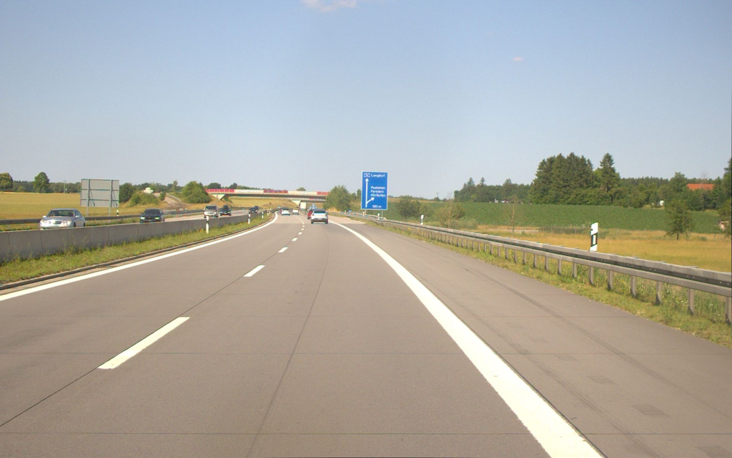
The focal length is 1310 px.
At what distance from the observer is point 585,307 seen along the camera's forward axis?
801 inches

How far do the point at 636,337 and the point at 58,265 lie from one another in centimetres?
1920

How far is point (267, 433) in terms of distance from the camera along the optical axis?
895 centimetres

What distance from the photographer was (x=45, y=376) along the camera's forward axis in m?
11.9

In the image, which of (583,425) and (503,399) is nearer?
(583,425)

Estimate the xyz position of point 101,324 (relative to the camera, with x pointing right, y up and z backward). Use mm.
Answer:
(-3486, -1315, -17358)

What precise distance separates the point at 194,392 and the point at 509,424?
294 cm

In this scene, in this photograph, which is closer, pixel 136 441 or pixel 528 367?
pixel 136 441

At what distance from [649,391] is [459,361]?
8.81 ft

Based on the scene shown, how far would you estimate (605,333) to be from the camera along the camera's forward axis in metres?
16.3

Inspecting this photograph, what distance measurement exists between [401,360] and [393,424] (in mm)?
4037

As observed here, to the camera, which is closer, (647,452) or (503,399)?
(647,452)

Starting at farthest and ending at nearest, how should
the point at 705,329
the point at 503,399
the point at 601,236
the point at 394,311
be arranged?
the point at 601,236 → the point at 394,311 → the point at 705,329 → the point at 503,399

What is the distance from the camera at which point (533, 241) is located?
119 feet

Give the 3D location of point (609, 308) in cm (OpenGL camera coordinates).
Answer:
(380, -129, -2016)

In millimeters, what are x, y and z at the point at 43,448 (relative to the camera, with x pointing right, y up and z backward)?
(-2055, -1426, -8380)

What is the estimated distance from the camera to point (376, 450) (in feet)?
27.1

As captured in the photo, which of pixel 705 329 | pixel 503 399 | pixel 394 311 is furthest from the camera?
pixel 394 311

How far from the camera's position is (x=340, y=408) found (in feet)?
32.8

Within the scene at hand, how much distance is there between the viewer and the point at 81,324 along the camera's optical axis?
17.3 meters

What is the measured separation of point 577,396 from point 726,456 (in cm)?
279

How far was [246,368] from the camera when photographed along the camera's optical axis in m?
12.5

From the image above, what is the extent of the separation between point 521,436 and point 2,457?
3.38m
